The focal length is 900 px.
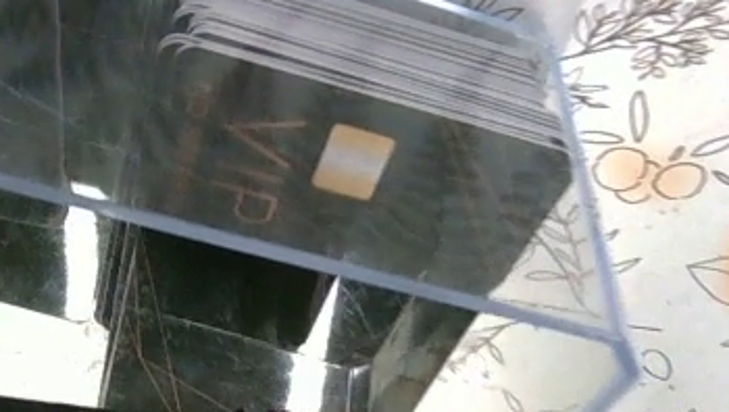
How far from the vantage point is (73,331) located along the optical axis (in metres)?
0.192

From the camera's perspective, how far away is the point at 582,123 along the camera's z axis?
15.4 cm

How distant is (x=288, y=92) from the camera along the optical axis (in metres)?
0.125

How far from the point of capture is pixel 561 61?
147 mm

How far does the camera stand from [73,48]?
128mm

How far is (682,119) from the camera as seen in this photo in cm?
15.3

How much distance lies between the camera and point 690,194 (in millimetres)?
164
